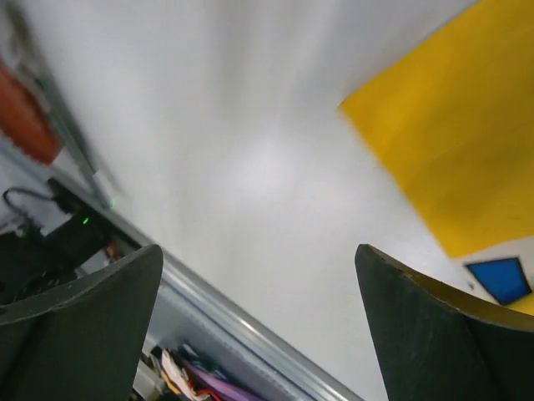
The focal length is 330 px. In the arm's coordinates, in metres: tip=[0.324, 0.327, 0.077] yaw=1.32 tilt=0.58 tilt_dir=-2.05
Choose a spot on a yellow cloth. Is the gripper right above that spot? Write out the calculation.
Yellow cloth: at (445, 117)
Going straight down, the gripper lands at: (315, 179)
Offset right in the picture ≈ 0.051 m
Offset up in the picture ≈ 0.055 m
Picture right, in the arm's axes = (cos(yaw), sin(yaw)) = (cos(1.32), sin(1.32)) = (0.248, 0.969)
Picture up, in the arm's axes = (-sin(yaw), cos(yaw)) = (-0.969, 0.248)
Move = offset right × picture right + offset up × picture up = 0.051 × (0.248, 0.969) + 0.055 × (-0.969, 0.248) = (-0.041, 0.063) m
Goal = tip + move = (0.324, 0.327) + (-0.041, 0.063) = (0.283, 0.390) m
Length of the move = √((-0.041)² + 0.063²) = 0.075 m
Lined up (within 0.02 m)? 0.075 ≥ 0.02, so no
